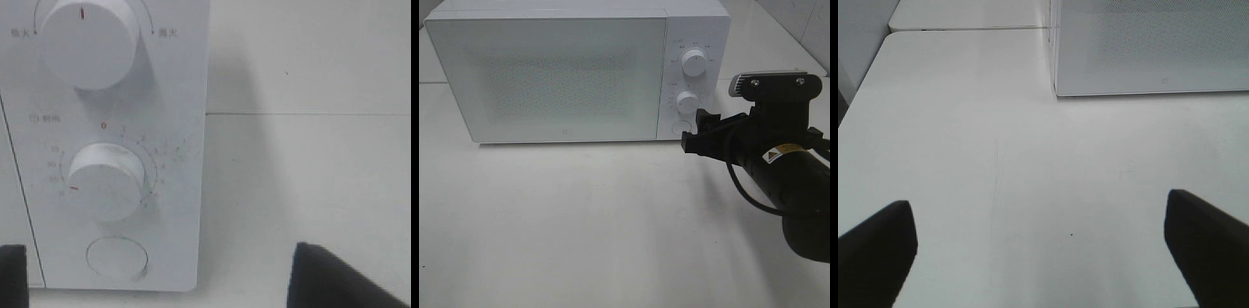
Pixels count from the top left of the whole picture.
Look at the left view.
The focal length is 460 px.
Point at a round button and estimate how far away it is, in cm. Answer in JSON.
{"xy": [117, 257], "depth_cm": 26.5}
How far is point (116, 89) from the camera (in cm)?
20.3
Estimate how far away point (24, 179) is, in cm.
23.6
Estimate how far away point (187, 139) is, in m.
0.217
